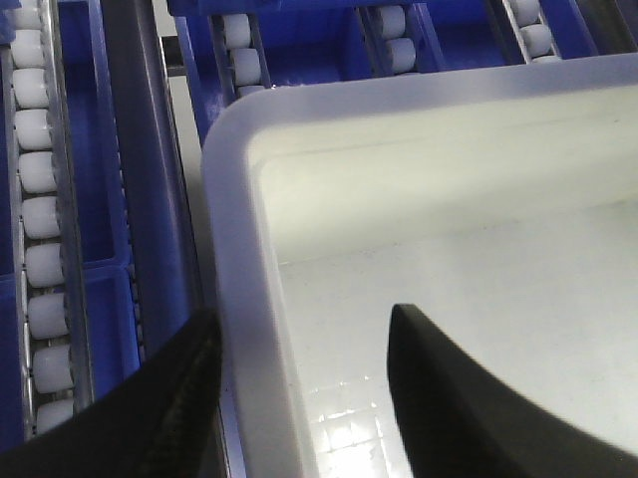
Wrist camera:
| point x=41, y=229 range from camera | 33.7 cm |
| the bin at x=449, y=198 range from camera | 26.4 cm |
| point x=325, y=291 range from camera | 34.3 cm |
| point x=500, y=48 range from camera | 45.1 cm |
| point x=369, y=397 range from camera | 32.9 cm |
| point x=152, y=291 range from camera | 31.5 cm |
